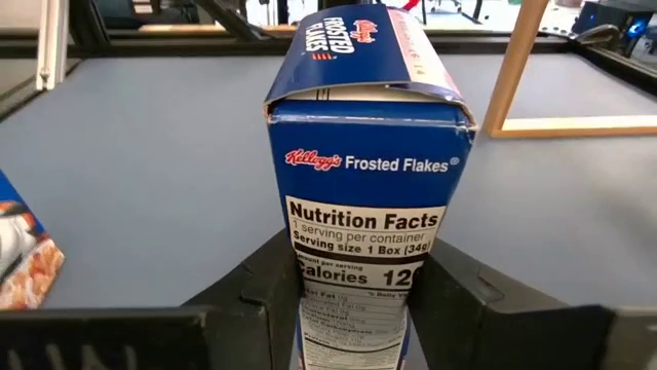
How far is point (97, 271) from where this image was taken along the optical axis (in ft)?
0.63

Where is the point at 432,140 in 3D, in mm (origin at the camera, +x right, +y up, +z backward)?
(20, 8, -61)

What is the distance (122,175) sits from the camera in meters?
0.27

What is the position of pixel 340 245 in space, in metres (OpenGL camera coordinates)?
(0.004, -0.015, -0.079)

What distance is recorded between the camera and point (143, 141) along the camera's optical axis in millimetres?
306

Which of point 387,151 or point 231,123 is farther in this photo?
point 231,123

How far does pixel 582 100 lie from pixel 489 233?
28.3 centimetres

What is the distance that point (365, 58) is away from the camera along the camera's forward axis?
68mm

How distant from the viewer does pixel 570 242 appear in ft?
0.72

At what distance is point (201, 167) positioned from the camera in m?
0.28

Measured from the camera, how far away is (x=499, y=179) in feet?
0.89

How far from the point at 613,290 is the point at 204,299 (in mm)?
232

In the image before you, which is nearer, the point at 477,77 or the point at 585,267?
the point at 585,267

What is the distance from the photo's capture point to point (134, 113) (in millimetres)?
349

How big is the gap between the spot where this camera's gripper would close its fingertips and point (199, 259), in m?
0.13

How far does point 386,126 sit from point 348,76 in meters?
0.01

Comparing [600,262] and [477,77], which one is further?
[477,77]

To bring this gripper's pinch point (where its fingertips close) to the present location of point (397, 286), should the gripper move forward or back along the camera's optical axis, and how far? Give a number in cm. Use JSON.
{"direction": "back", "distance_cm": 2.1}

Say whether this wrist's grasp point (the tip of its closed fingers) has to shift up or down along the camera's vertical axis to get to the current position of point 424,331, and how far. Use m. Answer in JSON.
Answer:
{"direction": "down", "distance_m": 0.019}

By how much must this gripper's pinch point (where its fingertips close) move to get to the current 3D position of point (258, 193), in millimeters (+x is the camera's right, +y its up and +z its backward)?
(-61, 10, -142)

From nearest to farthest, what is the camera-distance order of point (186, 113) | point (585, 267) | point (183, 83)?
point (585, 267) → point (186, 113) → point (183, 83)

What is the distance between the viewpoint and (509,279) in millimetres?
67

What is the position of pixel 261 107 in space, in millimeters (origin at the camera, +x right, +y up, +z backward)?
(-70, 82, -365)

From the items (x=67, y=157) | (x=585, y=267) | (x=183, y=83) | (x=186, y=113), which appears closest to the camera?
(x=585, y=267)

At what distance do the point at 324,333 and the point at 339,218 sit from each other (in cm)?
4.9

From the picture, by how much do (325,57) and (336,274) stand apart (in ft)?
0.17

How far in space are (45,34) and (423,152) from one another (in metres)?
0.52
